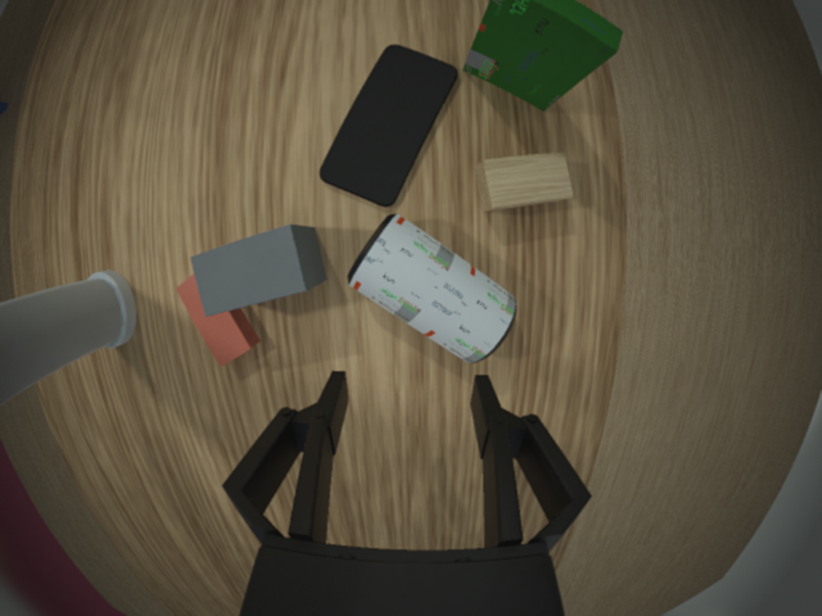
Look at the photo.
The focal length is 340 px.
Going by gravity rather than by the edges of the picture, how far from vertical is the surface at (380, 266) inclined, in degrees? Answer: 82
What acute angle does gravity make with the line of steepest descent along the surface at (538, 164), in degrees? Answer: 90
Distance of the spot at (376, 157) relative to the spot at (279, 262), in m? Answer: 0.122
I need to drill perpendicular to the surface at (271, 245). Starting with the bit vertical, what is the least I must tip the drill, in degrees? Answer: 0
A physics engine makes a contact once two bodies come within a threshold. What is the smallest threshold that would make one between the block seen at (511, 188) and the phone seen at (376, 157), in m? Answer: 0.049
